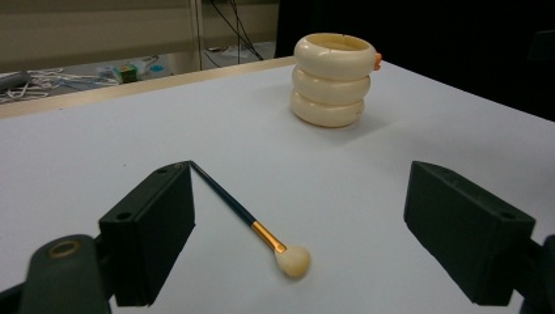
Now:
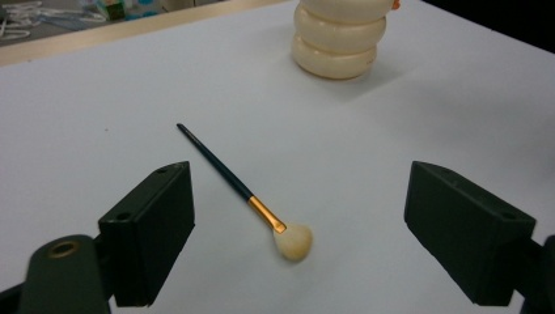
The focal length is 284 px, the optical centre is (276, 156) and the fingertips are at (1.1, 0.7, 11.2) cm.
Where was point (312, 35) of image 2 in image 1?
[307, 90]
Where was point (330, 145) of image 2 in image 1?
[326, 180]
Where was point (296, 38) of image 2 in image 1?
[294, 93]
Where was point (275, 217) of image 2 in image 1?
[276, 240]
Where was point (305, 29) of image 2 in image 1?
[302, 85]
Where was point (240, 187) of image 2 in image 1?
[243, 212]
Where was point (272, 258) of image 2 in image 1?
[274, 276]
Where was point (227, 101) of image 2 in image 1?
[232, 143]
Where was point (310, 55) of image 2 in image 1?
[307, 107]
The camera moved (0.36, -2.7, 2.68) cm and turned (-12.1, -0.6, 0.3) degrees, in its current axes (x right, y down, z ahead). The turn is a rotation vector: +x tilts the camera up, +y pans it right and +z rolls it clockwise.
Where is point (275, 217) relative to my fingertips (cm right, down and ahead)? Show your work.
Same point in image 1: (276, 240)
Lens distortion: small
Without the rotation = (276, 240) rotated by (12.1, 0.6, -0.3) degrees = (279, 178)
Parallax in y = 178 - 217 = -39 px
Pixels from centre = 178 - 156 = 22 px
Depth = (focal length × move down - pixels from centre × move ahead) / parallax = (284 × (-2.7) - 22 × 2.68) / (-39) = (-766.8 - 58.96) / (-39) = -825.76 / (-39) = 21.2 cm
Right of the camera = (x - centre x) × depth / focal length = (275 - 276) × 21.2 / 284 = -0.1 cm
Down from the camera = (y - centre y) × depth / focal length = (217 - 156) × 21.2 / 284 = 4.6 cm
From the fingertips = (right, down, depth) - fingertips = (-0.1, 4.6, 21.2) - (1.1, 0.7, 11.2) = (-1.2, 3.9, 10.0) cm
Is that point where the fingertips would close? no
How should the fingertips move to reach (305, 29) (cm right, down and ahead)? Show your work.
Same point in image 1: (302, 85)
Lens distortion: small
Without the rotation = (302, 85) rotated by (12.1, 0.6, -0.3) degrees = (307, 16)
Parallax in y = 16 - 29 = -13 px
Pixels from centre = 16 - 156 = -140 px
Depth = (focal length × move down - pixels from centre × move ahead) / parallax = (284 × (-2.7) - (-140) × 2.68) / (-13) = (-766.8 - (-375.2)) / (-13) = -391.6 / (-13) = 30.1 cm
Right of the camera = (x - centre x) × depth / focal length = (305 - 276) × 30.1 / 284 = 3.1 cm
Down from the camera = (y - centre y) × depth / focal length = (29 - 156) × 30.1 / 284 = -13.5 cm
From the fingertips = (right, down, depth) - fingertips = (3.1, -13.5, 30.1) - (1.1, 0.7, 11.2) = (2.0, -14.2, 18.9) cm
Is that point where the fingertips would close? no
